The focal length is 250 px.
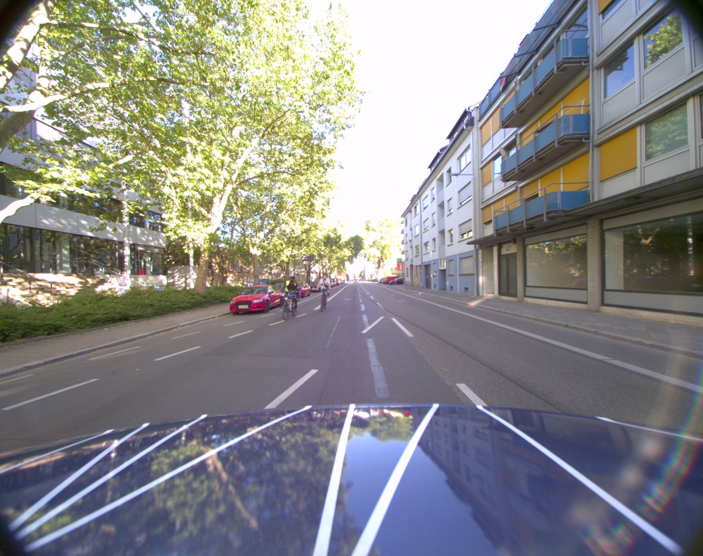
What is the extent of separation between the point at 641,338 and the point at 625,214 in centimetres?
430

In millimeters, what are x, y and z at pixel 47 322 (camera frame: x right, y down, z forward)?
(-9007, 1231, 7288)

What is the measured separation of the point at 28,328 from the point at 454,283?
2347cm

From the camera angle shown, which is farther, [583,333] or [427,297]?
[427,297]

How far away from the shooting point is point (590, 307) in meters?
9.17

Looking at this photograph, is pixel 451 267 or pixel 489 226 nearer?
pixel 489 226

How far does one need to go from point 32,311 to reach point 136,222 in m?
21.2

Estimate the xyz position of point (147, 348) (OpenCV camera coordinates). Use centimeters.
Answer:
(-576, 188, 692)

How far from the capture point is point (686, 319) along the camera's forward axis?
6.57 meters

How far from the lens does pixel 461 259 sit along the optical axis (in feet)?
67.7

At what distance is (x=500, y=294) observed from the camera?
15.0 metres

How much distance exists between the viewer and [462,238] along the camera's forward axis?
20534mm

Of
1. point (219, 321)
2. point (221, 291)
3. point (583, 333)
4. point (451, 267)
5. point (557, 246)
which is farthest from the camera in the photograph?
point (451, 267)

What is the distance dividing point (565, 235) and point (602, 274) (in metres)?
2.26

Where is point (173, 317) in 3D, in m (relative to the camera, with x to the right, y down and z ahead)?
(-8.43, 1.72, 11.62)

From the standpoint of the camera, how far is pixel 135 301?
36.4ft

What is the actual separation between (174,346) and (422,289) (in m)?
26.9

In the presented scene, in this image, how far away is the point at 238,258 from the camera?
44784 millimetres

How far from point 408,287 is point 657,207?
29179 mm

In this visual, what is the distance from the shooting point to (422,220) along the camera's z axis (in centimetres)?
3214

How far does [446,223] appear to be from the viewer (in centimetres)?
2343

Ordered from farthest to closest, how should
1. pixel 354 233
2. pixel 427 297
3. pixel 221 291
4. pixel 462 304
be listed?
pixel 354 233 → pixel 427 297 → pixel 221 291 → pixel 462 304

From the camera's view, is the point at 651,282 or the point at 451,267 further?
the point at 451,267
